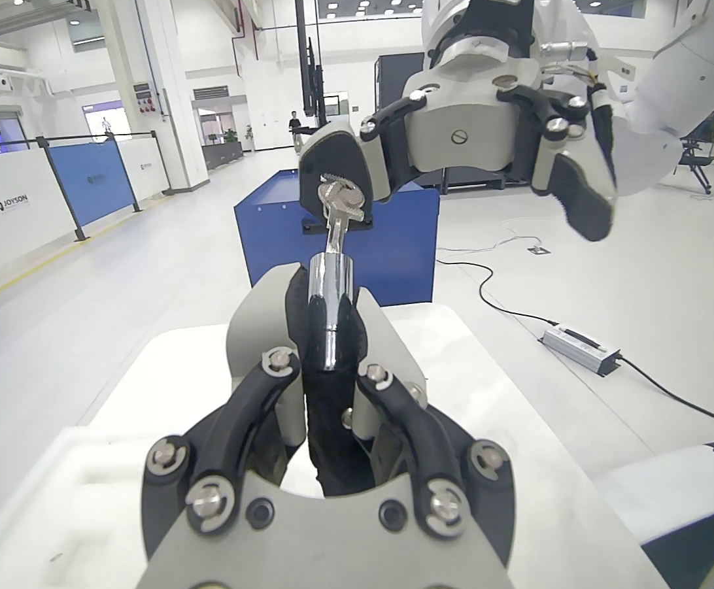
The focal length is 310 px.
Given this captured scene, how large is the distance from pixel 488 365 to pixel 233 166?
7.520 meters

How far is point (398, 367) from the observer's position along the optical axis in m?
0.097

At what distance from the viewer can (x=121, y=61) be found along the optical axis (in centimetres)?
423.0

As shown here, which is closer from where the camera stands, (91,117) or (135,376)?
(135,376)

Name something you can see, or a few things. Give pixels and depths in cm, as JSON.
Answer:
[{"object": "lock", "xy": [331, 284], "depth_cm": 12.5}]

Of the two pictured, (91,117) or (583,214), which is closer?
(583,214)

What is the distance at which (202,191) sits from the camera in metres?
5.758

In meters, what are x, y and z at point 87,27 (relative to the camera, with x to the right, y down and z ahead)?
(-4.433, -4.452, 4.362)

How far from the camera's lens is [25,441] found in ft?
3.373

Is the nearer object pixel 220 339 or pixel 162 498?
pixel 162 498

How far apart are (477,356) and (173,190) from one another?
681.1 centimetres

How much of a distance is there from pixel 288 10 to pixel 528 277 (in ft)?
23.397

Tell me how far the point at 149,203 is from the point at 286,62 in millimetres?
4071

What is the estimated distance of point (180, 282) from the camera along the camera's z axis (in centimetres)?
224.9

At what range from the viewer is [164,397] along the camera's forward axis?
17.25 inches

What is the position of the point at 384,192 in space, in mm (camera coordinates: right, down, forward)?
(17, -64, 199)

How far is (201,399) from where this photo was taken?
0.435m

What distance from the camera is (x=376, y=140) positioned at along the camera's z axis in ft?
0.571
